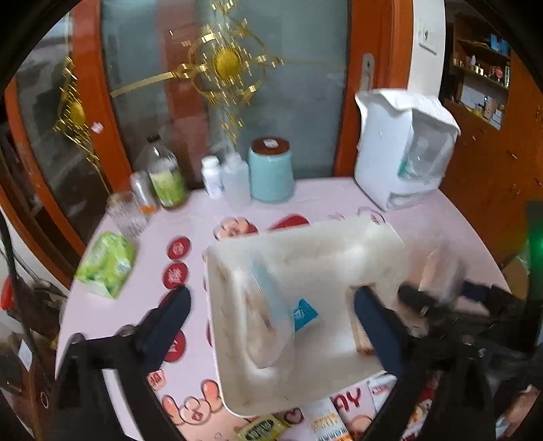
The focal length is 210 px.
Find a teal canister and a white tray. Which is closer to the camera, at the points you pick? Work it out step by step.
Teal canister: at (270, 169), depth ~ 43.9 cm
White tray: at (305, 230), depth ~ 33.2 cm
Comparison: 33.2 < 43.9
Closer: white tray
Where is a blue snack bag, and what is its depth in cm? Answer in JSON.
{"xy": [305, 314], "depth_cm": 29.6}
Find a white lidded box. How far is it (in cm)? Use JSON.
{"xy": [404, 152], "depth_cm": 34.5}
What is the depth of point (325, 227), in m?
0.338
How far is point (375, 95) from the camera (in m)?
0.343
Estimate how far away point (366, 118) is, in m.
0.415
